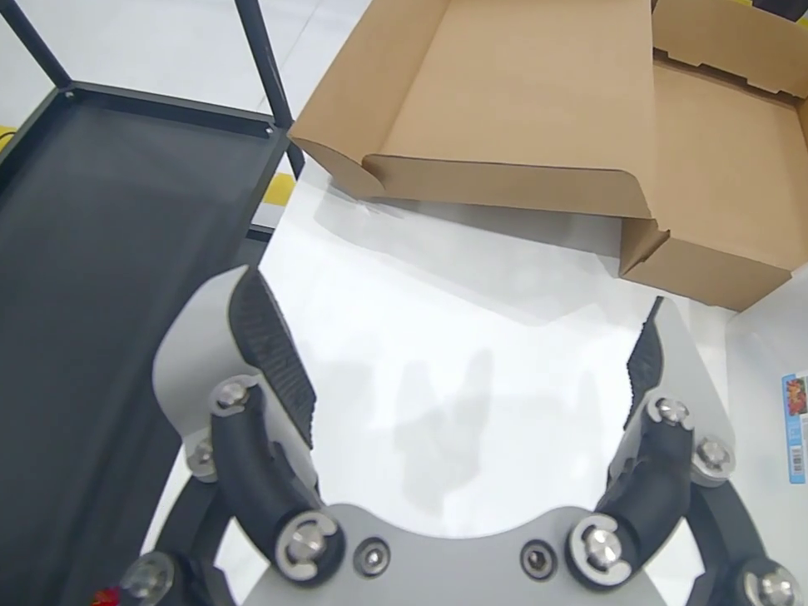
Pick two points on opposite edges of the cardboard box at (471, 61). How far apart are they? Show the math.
Physical size: about 24.7 cm
Opposite edges: (338, 53), (652, 72)
Apparent size = sqrt((652 - 338)^2 + (72 - 53)^2) = 315 px
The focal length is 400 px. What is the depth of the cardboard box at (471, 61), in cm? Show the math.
Depth = focal length * physical size / apparent size = 400 * 24.7 / 315 = 31.4 cm
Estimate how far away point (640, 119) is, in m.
0.29
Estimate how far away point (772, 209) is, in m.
0.35
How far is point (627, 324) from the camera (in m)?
0.29
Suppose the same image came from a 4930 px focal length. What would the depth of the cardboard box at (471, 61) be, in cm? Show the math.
Depth = focal length * physical size / apparent size = 4930 * 24.7 / 315 = 386.6 cm
